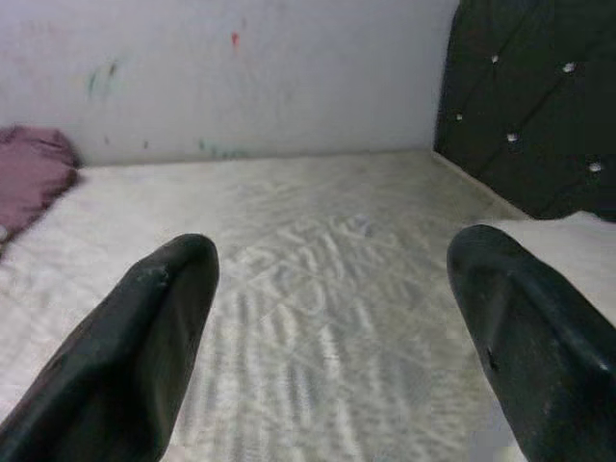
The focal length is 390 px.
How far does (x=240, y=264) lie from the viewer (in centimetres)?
80.0

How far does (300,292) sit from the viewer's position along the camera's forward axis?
725 millimetres

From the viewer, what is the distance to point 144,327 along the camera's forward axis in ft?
0.207

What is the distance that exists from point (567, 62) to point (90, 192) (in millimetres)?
1223

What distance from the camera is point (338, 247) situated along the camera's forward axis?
0.858 metres

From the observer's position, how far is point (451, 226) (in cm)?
94.2

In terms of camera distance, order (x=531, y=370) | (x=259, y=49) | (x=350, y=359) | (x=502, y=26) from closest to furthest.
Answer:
(x=531, y=370) < (x=350, y=359) < (x=502, y=26) < (x=259, y=49)

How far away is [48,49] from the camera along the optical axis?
1.155 m

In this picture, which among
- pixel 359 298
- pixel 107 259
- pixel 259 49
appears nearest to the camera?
pixel 359 298

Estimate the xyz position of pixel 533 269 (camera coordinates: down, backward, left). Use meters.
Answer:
(0.007, -0.072, -0.041)

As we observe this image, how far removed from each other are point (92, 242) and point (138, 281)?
36.43 inches

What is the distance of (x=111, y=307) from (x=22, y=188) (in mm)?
1229

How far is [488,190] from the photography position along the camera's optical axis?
1112 mm

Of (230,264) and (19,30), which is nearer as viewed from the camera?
(230,264)

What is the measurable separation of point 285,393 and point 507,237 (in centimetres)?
49.9

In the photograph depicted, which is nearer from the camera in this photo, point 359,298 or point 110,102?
point 359,298

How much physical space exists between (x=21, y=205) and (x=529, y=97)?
1.272 meters

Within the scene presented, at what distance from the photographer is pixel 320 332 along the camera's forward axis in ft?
2.073

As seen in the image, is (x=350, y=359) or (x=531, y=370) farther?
(x=350, y=359)

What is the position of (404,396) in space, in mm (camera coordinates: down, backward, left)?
(223, -529, -127)

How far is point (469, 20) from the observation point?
115.3 centimetres

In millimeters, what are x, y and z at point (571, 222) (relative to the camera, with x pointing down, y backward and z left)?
(-13, -640, -426)

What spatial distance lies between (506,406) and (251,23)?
4.324ft
